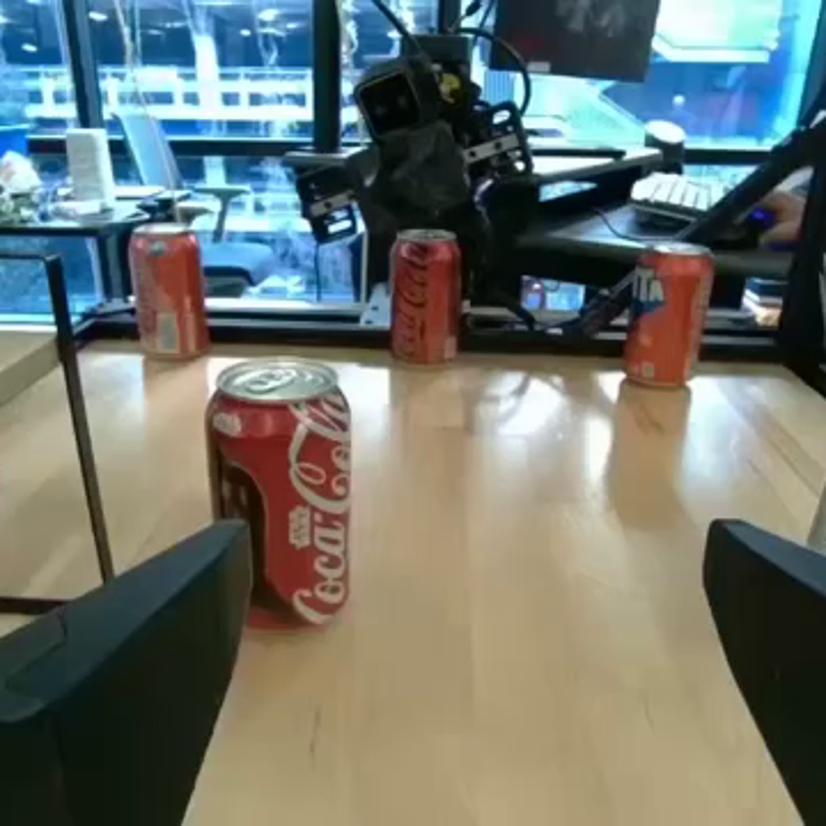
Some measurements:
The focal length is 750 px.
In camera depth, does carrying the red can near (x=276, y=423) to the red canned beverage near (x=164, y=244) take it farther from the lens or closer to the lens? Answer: farther
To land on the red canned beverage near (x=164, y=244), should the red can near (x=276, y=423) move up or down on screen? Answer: up
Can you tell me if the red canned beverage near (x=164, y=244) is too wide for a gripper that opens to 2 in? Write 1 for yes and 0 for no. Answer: 1
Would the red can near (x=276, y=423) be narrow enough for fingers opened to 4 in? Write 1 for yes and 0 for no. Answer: 1
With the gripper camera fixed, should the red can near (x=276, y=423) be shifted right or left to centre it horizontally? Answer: right
